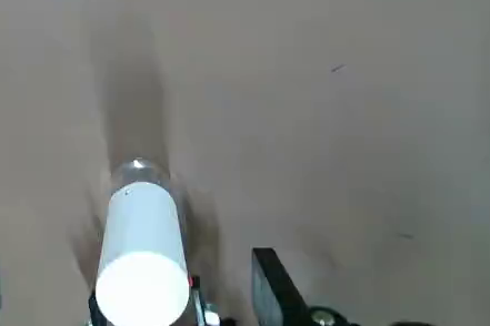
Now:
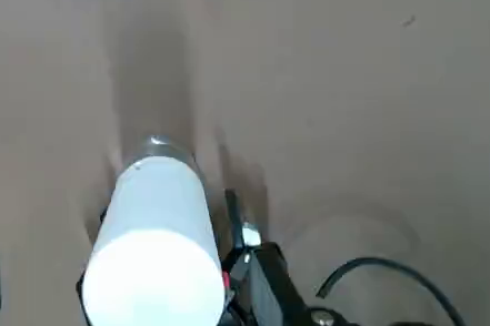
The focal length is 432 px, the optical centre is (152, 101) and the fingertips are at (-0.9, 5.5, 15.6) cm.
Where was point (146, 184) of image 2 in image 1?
[134, 211]
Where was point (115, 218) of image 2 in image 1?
[113, 239]
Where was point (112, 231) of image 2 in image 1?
[113, 251]
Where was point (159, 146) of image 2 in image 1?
[141, 169]
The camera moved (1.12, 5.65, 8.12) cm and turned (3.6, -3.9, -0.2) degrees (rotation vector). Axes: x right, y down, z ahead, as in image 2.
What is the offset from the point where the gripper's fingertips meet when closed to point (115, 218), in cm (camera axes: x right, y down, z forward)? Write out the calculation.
Same point in image 1: (113, 239)
Lens distortion: small
With the camera's turn undone = (113, 239) rotated by (-3.6, 3.9, 0.2) degrees = (141, 269)
Parallax in y = 269 - 218 = 51 px
Pixels from centre = 269 - 101 = 168 px
Depth = (focal length * move down - pixels from centre * move ahead) / parallax = (432 * 5.65 - 168 * 8.12) / 51 = (2440.8 - 1364.16) / 51 = 1076.64 / 51 = 21.1 cm
Right of the camera = (x - centre x) * depth / focal length = (115 - 152) * 21.1 / 432 = -1.8 cm
Down from the camera = (y - centre y) * depth / focal length = (218 - 101) * 21.1 / 432 = 5.7 cm
Offset = (right, down, depth) - fingertips = (-1.8, 5.7, 21.1) - (-0.9, 5.5, 15.6) = (-0.9, 0.2, 5.5) cm
Between the fingers? no
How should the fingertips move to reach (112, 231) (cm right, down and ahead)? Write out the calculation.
Same point in image 1: (113, 251)
Lens distortion: small
With the camera's turn undone = (113, 251) rotated by (-3.6, 3.9, 0.2) degrees = (141, 281)
Parallax in y = 281 - 231 = 50 px
Pixels from centre = 281 - 101 = 180 px
Depth = (focal length * move down - pixels from centre * move ahead) / parallax = (432 * 5.65 - 180 * 8.12) / 50 = (2440.8 - 1461.6) / 50 = 979.2 / 50 = 19.6 cm
Right of the camera = (x - centre x) * depth / focal length = (112 - 152) * 19.6 / 432 = -1.8 cm
Down from the camera = (y - centre y) * depth / focal length = (231 - 101) * 19.6 / 432 = 5.9 cm
Offset = (right, down, depth) - fingertips = (-1.8, 5.9, 19.6) - (-0.9, 5.5, 15.6) = (-0.9, 0.4, 4.0) cm
Between the fingers? no
